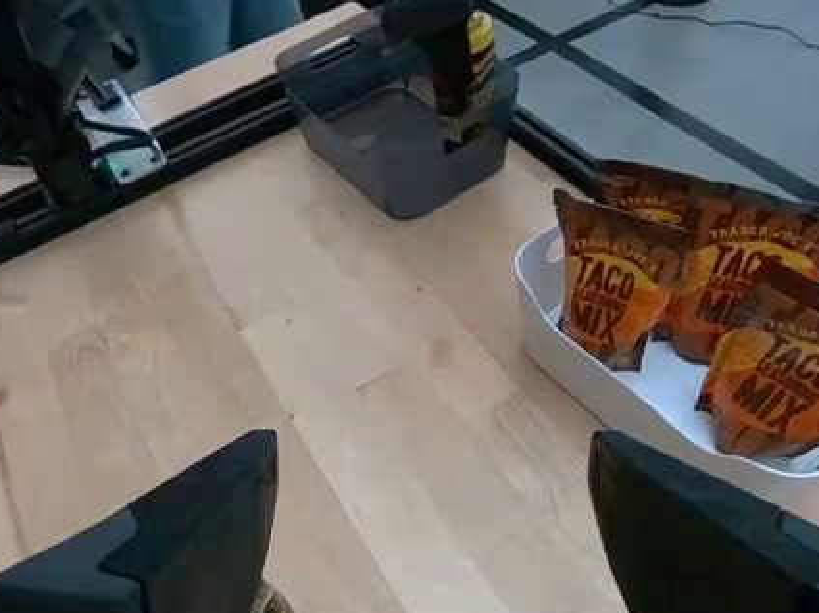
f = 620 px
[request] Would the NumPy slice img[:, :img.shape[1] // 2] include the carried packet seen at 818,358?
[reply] No
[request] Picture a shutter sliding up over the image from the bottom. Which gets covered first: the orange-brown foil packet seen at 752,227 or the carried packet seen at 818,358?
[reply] The carried packet
